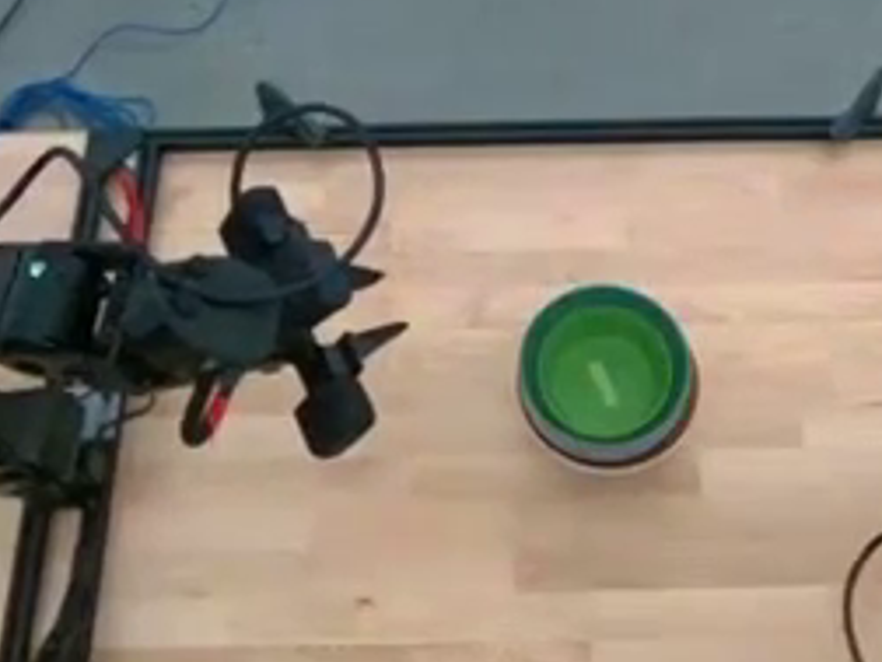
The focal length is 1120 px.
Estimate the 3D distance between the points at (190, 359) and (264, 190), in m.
0.174
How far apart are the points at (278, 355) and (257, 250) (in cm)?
7.4
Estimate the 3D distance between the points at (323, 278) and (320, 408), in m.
0.092
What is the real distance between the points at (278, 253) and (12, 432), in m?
0.344
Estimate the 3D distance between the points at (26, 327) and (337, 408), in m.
0.191
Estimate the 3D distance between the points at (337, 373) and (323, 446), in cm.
5.2
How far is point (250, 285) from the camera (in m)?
0.639
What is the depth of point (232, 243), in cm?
78.1
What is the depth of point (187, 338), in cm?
61.0
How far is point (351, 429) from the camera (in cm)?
72.1
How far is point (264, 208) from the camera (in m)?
0.760
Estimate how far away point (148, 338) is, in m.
0.636
